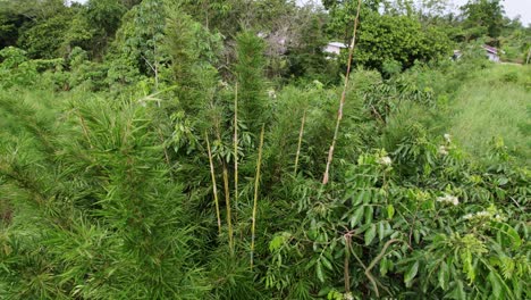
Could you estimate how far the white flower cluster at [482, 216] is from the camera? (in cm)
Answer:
around 486.7 centimeters
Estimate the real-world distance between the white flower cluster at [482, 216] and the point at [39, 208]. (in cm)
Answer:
around 519.9 centimeters
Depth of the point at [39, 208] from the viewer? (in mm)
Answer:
around 5324 millimeters
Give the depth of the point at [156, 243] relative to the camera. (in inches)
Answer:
around 190.4 inches
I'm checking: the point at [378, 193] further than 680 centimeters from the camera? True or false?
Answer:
false
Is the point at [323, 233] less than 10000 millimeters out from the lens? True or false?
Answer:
true
